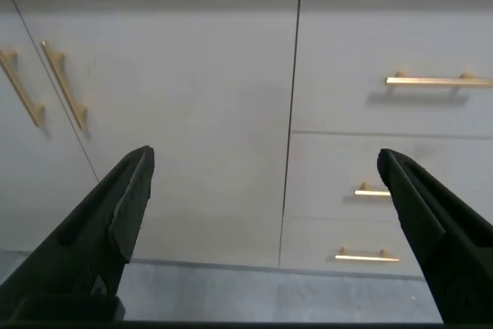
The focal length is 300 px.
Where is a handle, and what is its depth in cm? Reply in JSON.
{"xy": [56, 58], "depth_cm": 45.0}
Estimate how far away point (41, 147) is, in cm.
59.9
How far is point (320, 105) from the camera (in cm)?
47.1
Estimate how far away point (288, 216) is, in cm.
66.1
